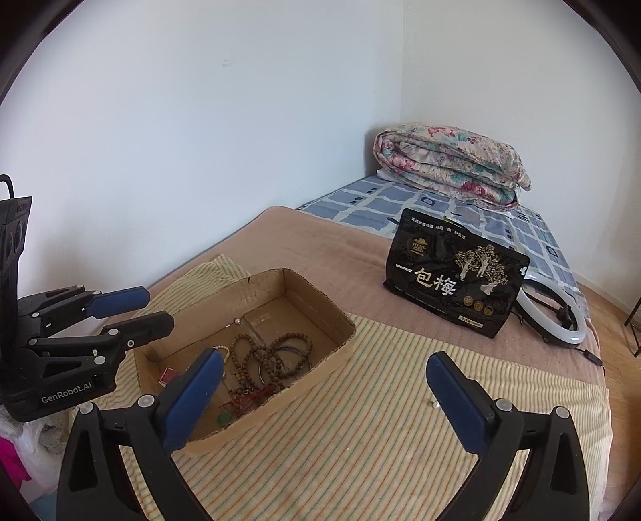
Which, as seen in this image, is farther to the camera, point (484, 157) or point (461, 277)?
point (484, 157)

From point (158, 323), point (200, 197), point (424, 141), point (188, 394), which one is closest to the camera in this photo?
point (188, 394)

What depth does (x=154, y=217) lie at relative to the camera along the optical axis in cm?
40.2

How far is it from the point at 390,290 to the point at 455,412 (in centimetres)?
37.4

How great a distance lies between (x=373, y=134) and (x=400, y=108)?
44.5 centimetres

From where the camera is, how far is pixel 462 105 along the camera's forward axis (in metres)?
1.003

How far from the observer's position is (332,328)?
0.336 m

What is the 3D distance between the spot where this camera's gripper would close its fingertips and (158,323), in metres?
0.111

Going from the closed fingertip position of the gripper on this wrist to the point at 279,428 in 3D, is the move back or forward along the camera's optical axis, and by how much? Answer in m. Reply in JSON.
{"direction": "forward", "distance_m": 0.115}

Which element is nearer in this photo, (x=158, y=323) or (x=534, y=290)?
(x=158, y=323)

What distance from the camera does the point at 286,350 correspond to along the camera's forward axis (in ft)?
1.060

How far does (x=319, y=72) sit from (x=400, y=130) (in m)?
0.466

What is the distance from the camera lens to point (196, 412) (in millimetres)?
77

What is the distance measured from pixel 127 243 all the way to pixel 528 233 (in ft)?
4.319

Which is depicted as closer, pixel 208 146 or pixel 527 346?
pixel 527 346

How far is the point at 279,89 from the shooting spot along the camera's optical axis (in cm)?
51.4

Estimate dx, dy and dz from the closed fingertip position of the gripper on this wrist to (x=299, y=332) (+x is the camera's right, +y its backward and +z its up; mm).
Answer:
(-34, -221, -41)

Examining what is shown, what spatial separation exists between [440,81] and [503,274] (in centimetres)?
140.5

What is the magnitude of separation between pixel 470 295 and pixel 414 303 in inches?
4.03

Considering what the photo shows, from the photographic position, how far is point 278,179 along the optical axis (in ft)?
2.199

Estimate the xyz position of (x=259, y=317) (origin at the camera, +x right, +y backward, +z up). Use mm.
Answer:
(-97, -368, -59)

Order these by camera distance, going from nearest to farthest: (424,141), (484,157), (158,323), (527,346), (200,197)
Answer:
(158,323), (527,346), (200,197), (484,157), (424,141)

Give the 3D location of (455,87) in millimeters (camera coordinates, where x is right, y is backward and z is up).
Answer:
(780, -957, 1123)

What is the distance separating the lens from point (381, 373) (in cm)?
30.5

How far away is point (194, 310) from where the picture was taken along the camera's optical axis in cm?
31.1

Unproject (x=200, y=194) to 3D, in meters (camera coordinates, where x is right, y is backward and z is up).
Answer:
(-0.269, -0.478, 0.186)

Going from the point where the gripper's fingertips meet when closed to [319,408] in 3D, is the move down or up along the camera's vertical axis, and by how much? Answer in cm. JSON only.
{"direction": "down", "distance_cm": 11.9}
